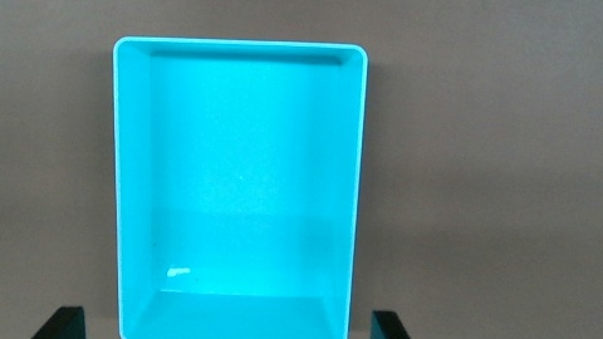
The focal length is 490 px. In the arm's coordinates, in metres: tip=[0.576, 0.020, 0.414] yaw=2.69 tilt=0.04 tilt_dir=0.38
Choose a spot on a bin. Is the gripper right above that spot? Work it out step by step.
Bin: pixel (235, 192)
Spot straight below the gripper: (262, 142)
Error right in the picture: about -0.033 m
Error up in the picture: about -0.060 m
Picture right, in the arm's axes = (cos(yaw), sin(yaw)) = (cos(2.69), sin(2.69)) = (-0.900, 0.436)
Picture up, in the arm's axes = (-sin(yaw), cos(yaw)) = (-0.436, -0.900)
Move = error right * picture right + error up * picture up = -0.033 * (-0.900, 0.436) + (-0.060) * (-0.436, -0.900) = (0.056, 0.040) m
New position = tip + move = (0.576, 0.020) + (0.056, 0.040) = (0.632, 0.060) m
Length of the move = sqrt(0.056^2 + 0.040^2) = 0.069 m
Lined up (within 0.02 m)? 0.069 >= 0.02, so no
